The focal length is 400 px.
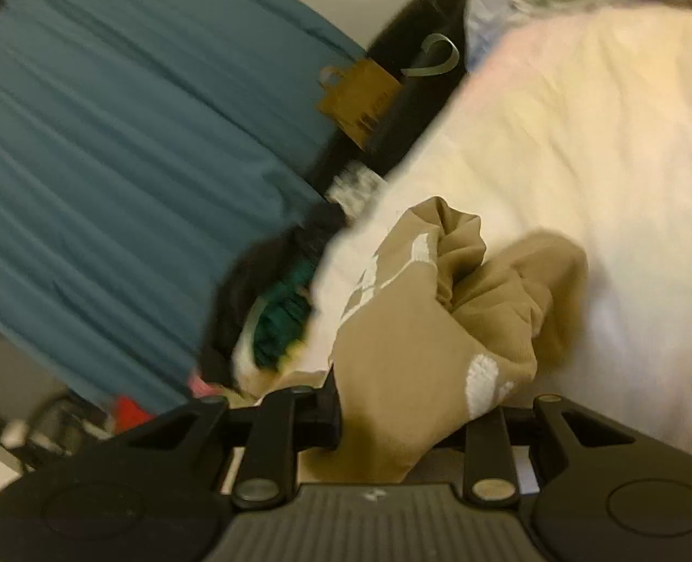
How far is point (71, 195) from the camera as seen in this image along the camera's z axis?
4.049 ft

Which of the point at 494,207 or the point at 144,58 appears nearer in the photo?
the point at 494,207

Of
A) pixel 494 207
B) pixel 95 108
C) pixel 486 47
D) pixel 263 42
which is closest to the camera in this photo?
pixel 494 207

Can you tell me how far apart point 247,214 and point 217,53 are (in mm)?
686

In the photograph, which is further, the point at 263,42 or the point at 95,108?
the point at 263,42

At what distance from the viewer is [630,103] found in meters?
0.235

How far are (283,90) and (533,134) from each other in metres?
1.384

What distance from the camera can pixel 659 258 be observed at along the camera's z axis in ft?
0.574

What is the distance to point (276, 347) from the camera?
1064 mm

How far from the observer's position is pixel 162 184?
4.433 feet

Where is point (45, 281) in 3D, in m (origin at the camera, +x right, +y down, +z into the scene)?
(-1.152, 0.001, 1.224)

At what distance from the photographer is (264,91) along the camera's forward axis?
1.455 m

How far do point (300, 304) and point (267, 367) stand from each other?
198 mm

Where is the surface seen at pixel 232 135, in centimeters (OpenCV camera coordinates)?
(-42.5, -53.2, 137.5)

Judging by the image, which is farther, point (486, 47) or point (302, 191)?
point (302, 191)

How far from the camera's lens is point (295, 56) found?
148.6 cm

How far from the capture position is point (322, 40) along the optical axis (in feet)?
4.982

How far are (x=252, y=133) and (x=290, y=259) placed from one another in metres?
0.635

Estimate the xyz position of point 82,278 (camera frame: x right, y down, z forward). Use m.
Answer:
(-0.982, -0.009, 1.262)

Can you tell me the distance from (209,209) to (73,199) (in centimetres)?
55.4

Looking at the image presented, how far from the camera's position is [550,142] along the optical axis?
30.2 cm

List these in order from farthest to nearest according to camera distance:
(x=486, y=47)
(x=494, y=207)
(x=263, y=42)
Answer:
(x=263, y=42) > (x=486, y=47) > (x=494, y=207)

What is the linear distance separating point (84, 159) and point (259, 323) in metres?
0.969
